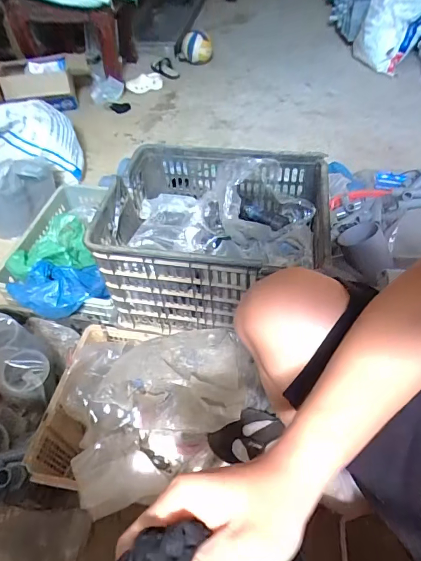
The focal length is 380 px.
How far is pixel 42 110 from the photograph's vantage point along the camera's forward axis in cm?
171.7

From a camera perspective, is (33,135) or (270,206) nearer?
(270,206)

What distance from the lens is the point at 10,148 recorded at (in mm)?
1583

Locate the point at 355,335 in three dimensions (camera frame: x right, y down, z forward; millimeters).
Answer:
(123, 47, 325)

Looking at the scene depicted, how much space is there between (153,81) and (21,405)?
2143mm

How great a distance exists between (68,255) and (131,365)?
418mm

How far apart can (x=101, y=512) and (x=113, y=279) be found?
413mm

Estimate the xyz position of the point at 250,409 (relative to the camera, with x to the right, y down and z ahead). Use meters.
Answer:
(0.078, 0.250, 0.742)

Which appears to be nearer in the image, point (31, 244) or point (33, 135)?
point (31, 244)

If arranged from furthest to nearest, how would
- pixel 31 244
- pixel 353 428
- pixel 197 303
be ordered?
pixel 31 244, pixel 197 303, pixel 353 428

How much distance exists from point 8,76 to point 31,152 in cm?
99.6

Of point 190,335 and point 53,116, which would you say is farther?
point 53,116

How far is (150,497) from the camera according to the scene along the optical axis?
0.69m

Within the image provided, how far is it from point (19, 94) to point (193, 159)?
1.99m

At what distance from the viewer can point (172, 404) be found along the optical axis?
69.5 cm

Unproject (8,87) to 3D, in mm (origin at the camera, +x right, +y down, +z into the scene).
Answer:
(-1207, -1152, 2281)

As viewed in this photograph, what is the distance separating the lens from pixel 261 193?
35.20 inches

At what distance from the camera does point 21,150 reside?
1.62 meters

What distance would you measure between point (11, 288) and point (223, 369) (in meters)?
0.63

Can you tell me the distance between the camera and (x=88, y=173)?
1.80 meters

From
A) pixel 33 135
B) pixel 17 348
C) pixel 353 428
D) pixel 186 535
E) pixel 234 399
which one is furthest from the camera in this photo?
pixel 33 135

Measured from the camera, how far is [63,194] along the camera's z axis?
1255mm

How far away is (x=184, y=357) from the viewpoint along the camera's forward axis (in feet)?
2.47
